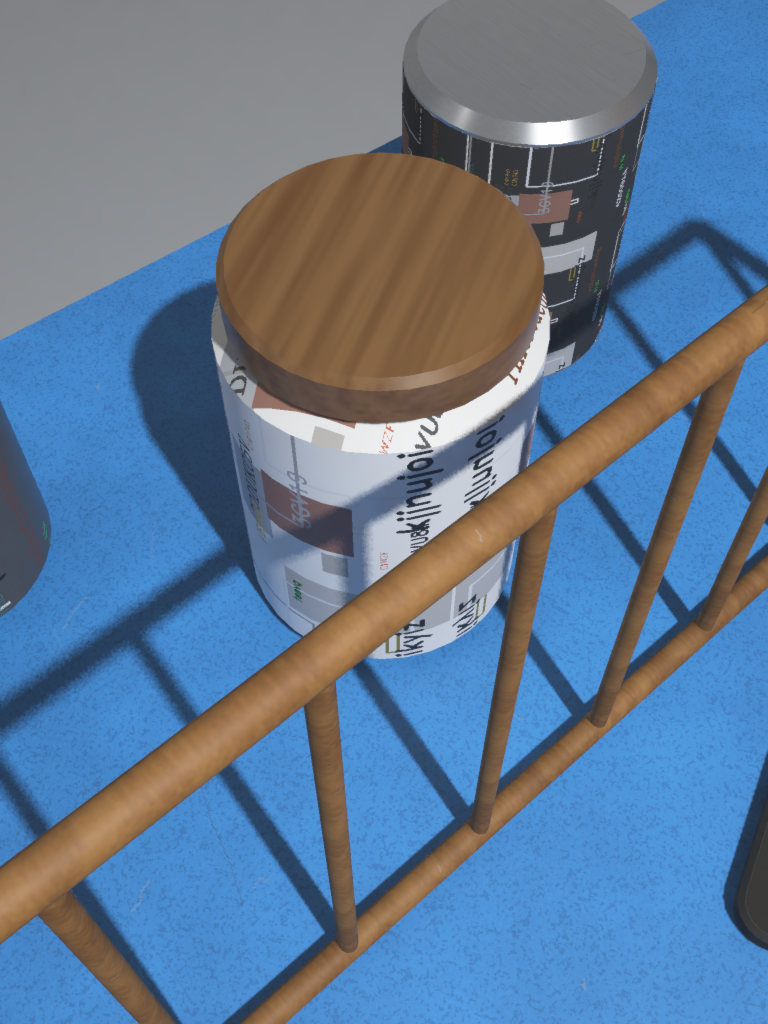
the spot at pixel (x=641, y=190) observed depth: 469 mm
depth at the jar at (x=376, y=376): 250 mm
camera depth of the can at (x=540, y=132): 324 mm
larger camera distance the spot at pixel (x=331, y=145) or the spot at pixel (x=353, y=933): the spot at pixel (x=331, y=145)
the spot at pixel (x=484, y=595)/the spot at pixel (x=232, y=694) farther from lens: the spot at pixel (x=484, y=595)
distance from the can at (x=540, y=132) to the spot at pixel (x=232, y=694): 217 mm
